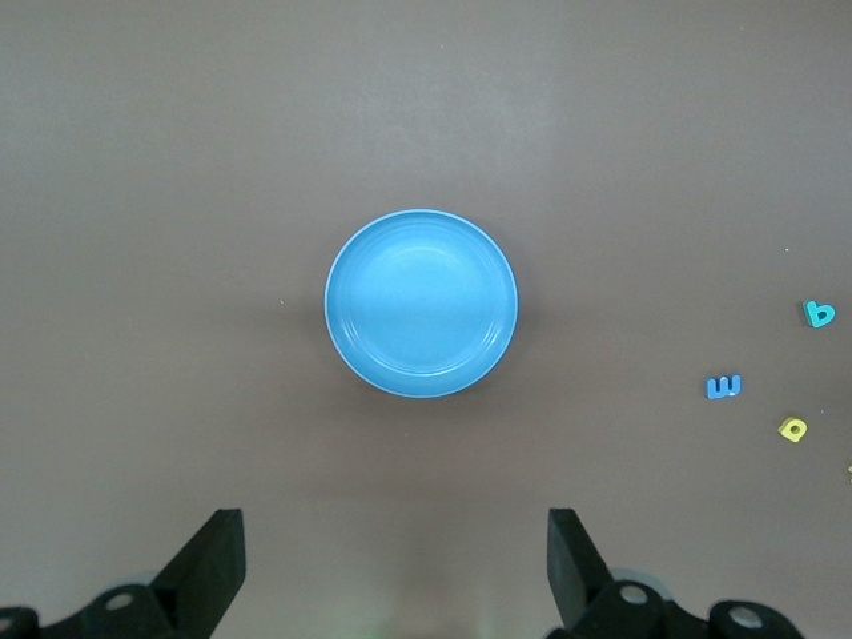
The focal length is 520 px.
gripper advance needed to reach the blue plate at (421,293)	38.9 centimetres.
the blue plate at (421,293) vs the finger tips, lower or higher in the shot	Higher.
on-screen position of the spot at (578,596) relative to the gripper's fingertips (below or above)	Below.
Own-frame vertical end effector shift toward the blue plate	Up.
